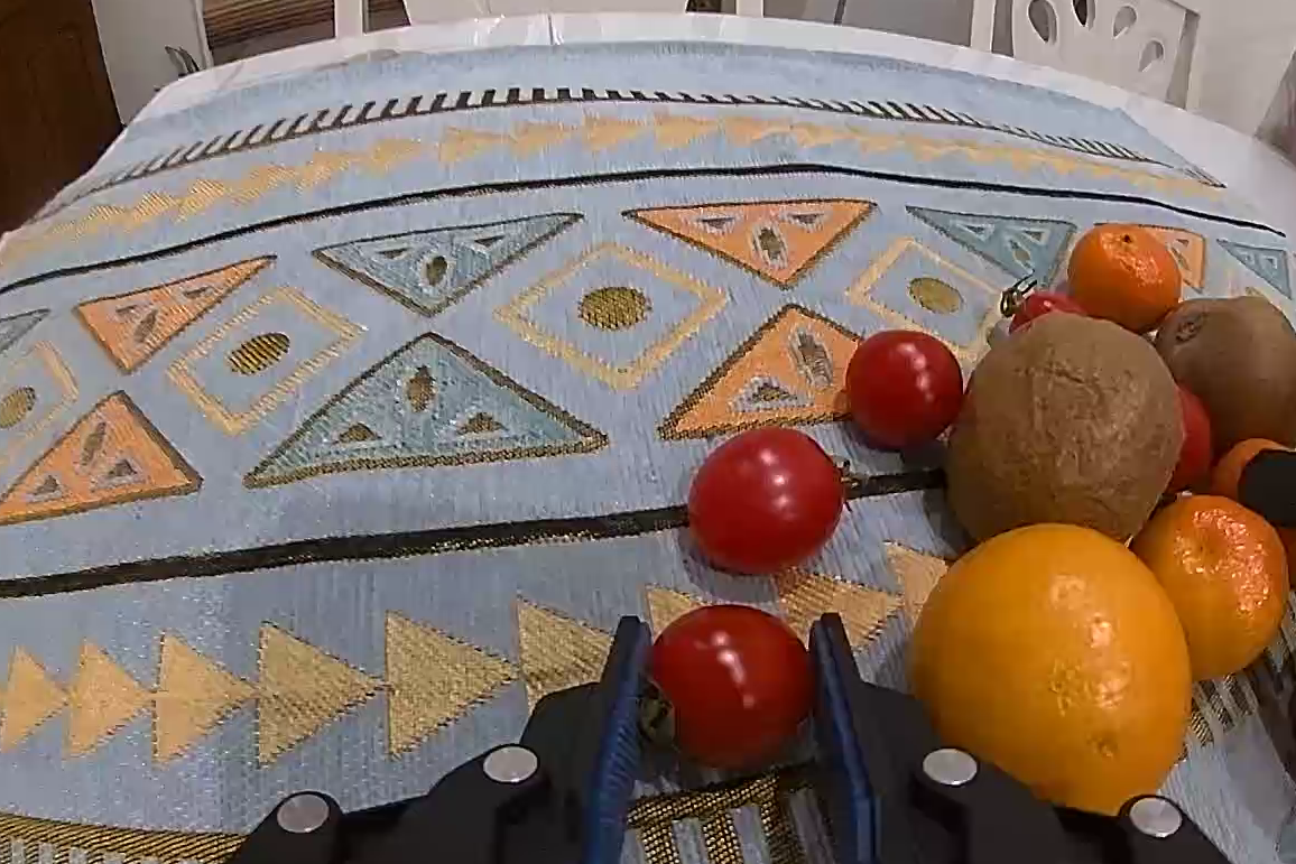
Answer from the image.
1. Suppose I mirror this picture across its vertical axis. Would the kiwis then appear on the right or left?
Left
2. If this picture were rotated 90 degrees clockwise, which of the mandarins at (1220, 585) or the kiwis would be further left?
The mandarins
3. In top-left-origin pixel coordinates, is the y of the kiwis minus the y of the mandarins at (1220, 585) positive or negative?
Negative
